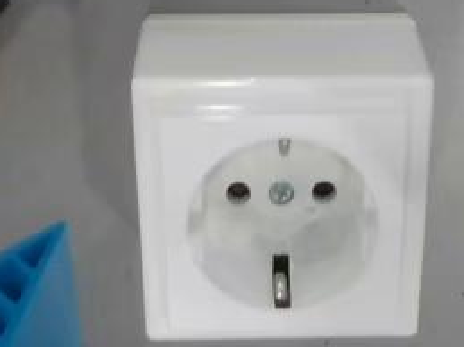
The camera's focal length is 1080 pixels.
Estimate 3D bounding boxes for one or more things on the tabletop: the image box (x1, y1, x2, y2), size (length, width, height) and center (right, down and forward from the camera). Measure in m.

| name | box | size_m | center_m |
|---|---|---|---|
| white power socket | [133, 14, 434, 340] | [0.060, 0.060, 0.051] | [0.011, -0.002, 0.246] |

